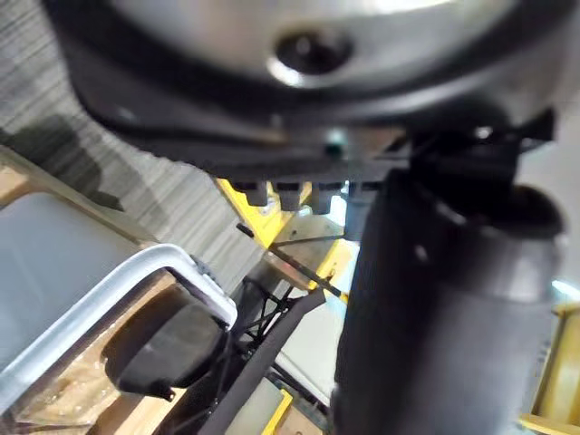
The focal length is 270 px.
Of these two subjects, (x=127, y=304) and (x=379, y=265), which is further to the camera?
(x=127, y=304)

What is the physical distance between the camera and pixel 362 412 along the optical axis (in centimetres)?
6.5

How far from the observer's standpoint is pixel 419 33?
0.04 metres

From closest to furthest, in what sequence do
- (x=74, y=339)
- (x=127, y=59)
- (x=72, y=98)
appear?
(x=127, y=59), (x=74, y=339), (x=72, y=98)

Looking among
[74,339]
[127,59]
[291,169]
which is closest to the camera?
[127,59]

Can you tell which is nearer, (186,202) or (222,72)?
(222,72)

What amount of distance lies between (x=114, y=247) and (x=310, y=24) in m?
0.42

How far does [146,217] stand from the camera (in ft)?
3.21

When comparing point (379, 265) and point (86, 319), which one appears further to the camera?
point (86, 319)

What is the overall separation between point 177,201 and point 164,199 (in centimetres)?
6.9

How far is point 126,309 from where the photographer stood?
0.35 metres

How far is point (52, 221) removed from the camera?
1.309 ft

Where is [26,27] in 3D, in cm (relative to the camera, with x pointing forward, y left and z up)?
(48.0, 51.7, 38.7)

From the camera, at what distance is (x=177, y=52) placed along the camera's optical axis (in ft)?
0.14

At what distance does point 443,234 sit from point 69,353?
0.44 metres

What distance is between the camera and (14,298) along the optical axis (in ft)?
1.11

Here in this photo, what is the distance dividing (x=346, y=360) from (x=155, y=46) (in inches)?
2.96

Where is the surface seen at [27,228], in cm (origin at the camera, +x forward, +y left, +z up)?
(39.7, 40.8, 0.7)

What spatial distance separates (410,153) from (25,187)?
63.2cm

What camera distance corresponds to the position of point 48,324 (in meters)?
0.31

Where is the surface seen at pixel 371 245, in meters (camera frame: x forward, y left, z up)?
(0.061, -0.015, -0.003)

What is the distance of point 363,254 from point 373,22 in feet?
0.14

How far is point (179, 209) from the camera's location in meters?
1.11
